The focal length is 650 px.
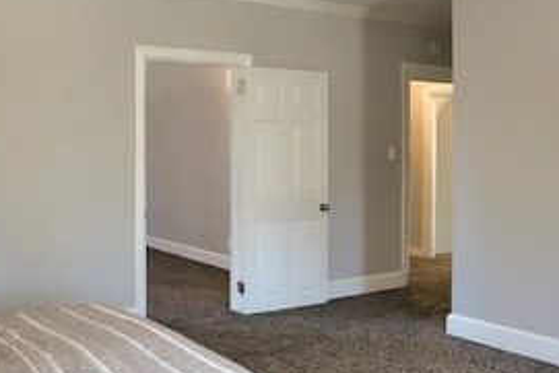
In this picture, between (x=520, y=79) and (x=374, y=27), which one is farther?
(x=374, y=27)

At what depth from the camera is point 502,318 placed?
4481 mm

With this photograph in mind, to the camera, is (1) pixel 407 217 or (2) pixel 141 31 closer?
(2) pixel 141 31

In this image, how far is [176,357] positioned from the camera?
2156 mm

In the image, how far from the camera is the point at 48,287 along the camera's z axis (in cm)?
402

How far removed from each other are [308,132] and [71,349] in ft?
11.3

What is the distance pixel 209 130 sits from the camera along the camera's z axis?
7357 mm

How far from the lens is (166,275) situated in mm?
6579

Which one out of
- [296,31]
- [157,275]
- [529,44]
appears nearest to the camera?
[529,44]

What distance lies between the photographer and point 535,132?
14.1ft

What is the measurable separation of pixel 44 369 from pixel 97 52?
2717 millimetres

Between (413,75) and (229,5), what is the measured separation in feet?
6.60

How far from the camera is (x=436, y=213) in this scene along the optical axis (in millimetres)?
8165

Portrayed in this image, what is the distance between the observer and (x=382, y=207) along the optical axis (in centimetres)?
594

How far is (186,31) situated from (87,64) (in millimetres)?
814

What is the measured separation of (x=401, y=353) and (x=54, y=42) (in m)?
2.95

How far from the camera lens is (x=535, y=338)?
4302 mm

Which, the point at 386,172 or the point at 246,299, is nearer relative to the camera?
the point at 246,299

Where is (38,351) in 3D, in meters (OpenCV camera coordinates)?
(-0.84, 0.58, 2.17)

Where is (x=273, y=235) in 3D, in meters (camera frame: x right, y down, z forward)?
(-0.07, 0.38, 5.14)

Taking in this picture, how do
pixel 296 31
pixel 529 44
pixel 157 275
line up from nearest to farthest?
1. pixel 529 44
2. pixel 296 31
3. pixel 157 275

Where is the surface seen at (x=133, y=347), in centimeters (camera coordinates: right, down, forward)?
(-52, 57, 224)

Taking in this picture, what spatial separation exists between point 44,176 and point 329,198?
2424 millimetres
